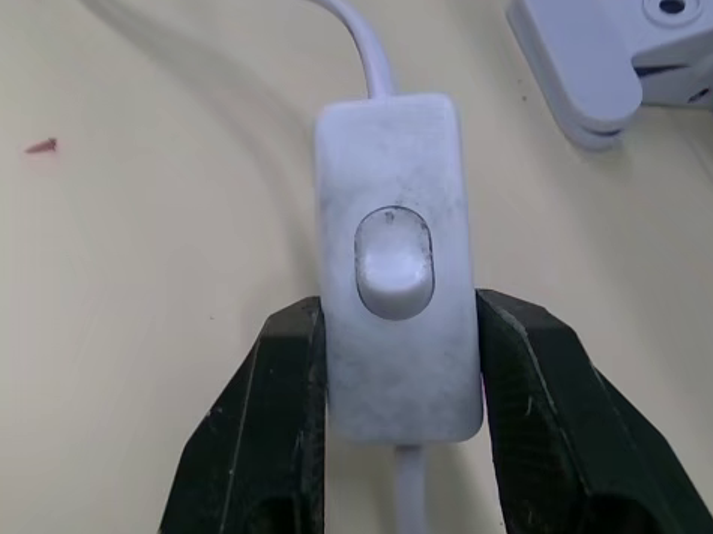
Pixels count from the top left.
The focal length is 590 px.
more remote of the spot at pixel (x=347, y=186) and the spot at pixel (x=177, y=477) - the spot at pixel (x=347, y=186)
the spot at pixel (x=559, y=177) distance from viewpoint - 0.18 m
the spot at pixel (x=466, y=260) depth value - 0.09 m
